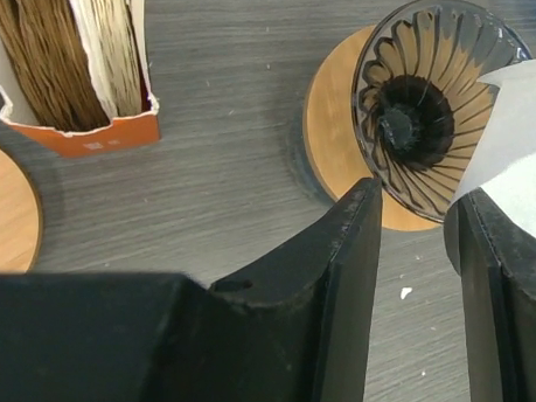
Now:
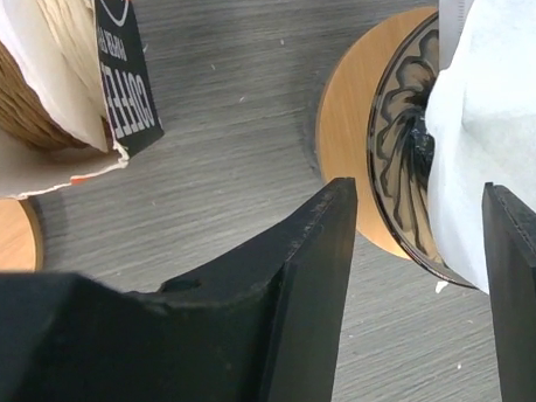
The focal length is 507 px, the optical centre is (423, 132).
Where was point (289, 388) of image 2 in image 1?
on the gripper
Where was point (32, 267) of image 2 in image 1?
[31, 246]
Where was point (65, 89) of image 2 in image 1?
[107, 59]
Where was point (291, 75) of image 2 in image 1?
[275, 94]
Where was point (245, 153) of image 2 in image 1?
[231, 160]
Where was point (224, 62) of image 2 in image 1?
[218, 80]
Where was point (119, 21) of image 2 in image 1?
hidden
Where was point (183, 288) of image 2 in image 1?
on the gripper
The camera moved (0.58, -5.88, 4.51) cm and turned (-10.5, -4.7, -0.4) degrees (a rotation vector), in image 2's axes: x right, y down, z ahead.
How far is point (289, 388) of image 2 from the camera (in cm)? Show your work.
Match in image 1: it moves with the camera, so can't triangulate
Depth by eye ≈ 7.8 cm
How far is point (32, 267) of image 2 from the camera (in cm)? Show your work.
Match in image 1: (31, 246)
Lens distortion: too large to triangulate
Depth by eye ≈ 24.9 cm
